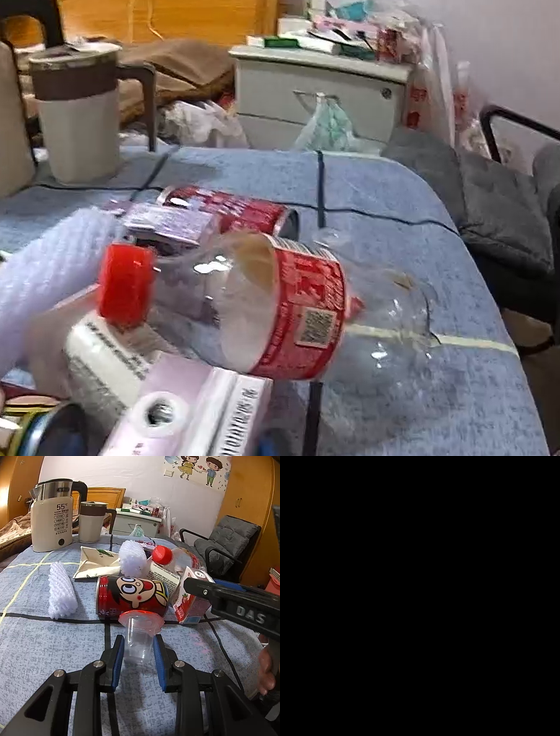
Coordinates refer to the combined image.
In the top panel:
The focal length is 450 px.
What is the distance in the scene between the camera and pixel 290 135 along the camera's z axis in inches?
40.48

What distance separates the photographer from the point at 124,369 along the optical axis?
149 millimetres

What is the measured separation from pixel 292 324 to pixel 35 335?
3.95 inches

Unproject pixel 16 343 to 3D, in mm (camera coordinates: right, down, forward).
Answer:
(-102, 43, 147)

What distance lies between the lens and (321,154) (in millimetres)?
517

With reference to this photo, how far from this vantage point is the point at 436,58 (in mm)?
1098

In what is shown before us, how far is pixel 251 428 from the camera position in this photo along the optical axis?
0.353 ft

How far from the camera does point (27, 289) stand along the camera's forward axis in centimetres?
15.7

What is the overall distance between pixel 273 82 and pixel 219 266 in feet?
2.935

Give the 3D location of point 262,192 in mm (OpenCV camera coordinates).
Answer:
(-15, -33, 413)

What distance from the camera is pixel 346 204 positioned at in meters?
0.404

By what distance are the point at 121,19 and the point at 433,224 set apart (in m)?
1.471

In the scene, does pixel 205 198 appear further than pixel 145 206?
Yes

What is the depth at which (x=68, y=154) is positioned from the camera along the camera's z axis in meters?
0.393

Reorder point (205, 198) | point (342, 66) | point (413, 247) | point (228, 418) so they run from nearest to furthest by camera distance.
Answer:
point (228, 418) → point (205, 198) → point (413, 247) → point (342, 66)

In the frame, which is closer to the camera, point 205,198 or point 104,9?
point 205,198

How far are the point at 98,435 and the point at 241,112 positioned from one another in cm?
98.0
